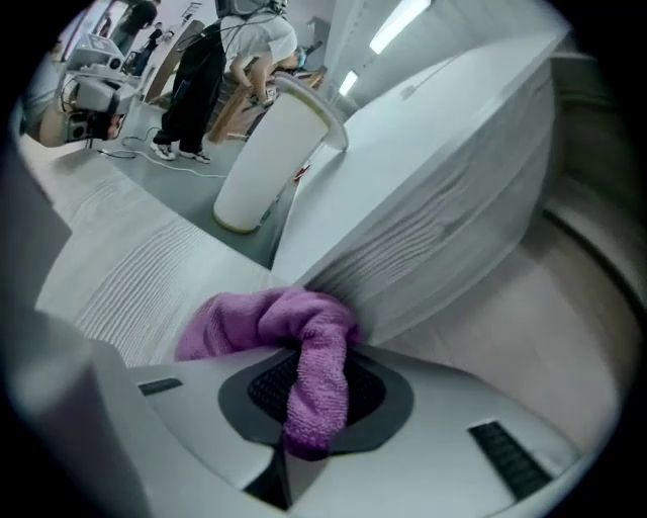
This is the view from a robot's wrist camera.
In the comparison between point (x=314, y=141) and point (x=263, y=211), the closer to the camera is point (x=314, y=141).
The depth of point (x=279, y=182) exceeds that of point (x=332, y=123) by 16.2 centimeters.
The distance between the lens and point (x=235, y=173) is 63.1 centimeters.
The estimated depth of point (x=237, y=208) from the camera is 71.2 centimeters.
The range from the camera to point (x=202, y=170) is 91.0 centimeters.
